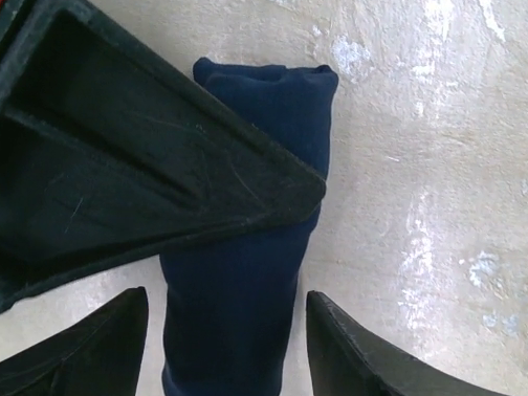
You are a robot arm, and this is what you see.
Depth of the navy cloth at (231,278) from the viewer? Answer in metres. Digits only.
0.129

